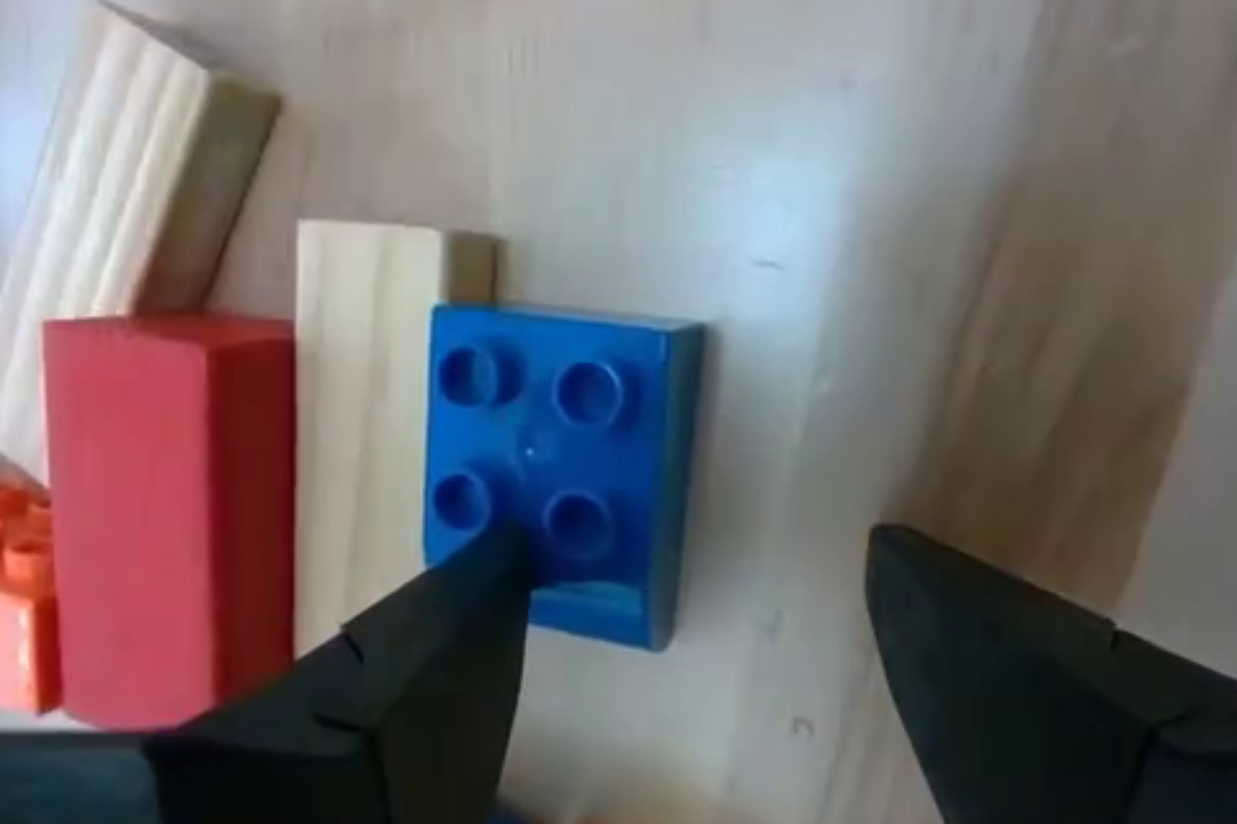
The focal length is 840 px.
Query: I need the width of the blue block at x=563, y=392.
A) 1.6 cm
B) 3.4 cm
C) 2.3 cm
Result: B
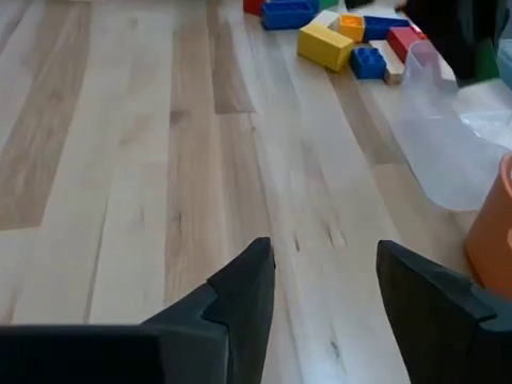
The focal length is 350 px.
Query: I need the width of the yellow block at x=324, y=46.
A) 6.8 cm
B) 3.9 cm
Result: B
